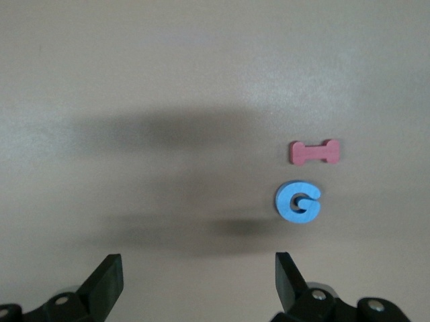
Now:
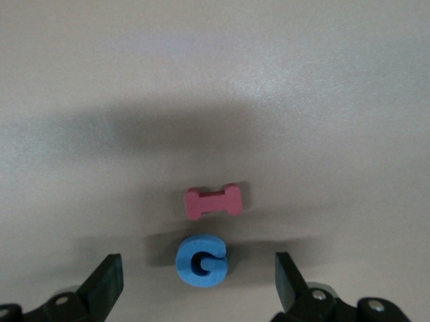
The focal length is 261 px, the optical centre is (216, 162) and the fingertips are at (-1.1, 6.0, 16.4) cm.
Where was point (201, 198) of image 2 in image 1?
[306, 148]
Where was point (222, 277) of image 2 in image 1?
[315, 215]
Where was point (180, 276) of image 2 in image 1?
[280, 213]
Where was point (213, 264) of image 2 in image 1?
[309, 204]
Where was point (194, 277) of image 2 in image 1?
[292, 214]
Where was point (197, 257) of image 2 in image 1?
[295, 197]
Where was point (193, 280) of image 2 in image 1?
[290, 217]
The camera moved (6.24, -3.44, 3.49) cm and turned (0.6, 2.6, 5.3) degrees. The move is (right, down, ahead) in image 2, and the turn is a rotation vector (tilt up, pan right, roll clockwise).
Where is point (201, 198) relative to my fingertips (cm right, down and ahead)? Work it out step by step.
Match in image 1: (306, 148)
Lens distortion: small
With the camera's turn undone = (306, 148) rotated by (-0.6, -2.6, -5.3) degrees = (291, 143)
Disparity in x = 291 - 201 = 90 px
Pixels from centre = 291 - 216 = 75 px
Depth = (focal length * move right - pixels from centre * move ahead) / disparity = (261 * 6.24 - 75 * 3.49) / 90 = (1628.64 - 261.75) / 90 = 1366.89 / 90 = 15.2 cm
Right of the camera = (x - centre x) * depth / focal length = (201 - 216) * 15.2 / 261 = -0.9 cm
Down from the camera = (y - centre y) * depth / focal length = (198 - 162) * 15.2 / 261 = 2.1 cm
From the fingertips = (right, down, depth) - fingertips = (-0.9, 2.1, 15.2) - (-1.1, 6.0, 16.4) = (0.2, -3.9, -1.2) cm
Would the fingertips close on that exact spot? no
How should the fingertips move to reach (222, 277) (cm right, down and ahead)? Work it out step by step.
Match in image 1: (315, 215)
Lens distortion: small
With the camera's turn undone = (315, 215) rotated by (-0.6, -2.6, -5.3) degrees = (306, 208)
Disparity in x = 306 - 222 = 84 px
Pixels from centre = 306 - 216 = 90 px
Depth = (focal length * move right - pixels from centre * move ahead) / disparity = (261 * 6.24 - 90 * 3.49) / 84 = (1628.64 - 314.1) / 84 = 1314.54 / 84 = 15.6 cm
Right of the camera = (x - centre x) * depth / focal length = (222 - 216) * 15.6 / 261 = 0.4 cm
Down from the camera = (y - centre y) * depth / focal length = (277 - 162) * 15.6 / 261 = 6.9 cm
From the fingertips = (right, down, depth) - fingertips = (0.4, 6.9, 15.6) - (-1.1, 6.0, 16.4) = (1.5, 0.9, -0.8) cm
Would the fingertips close on that exact spot? yes
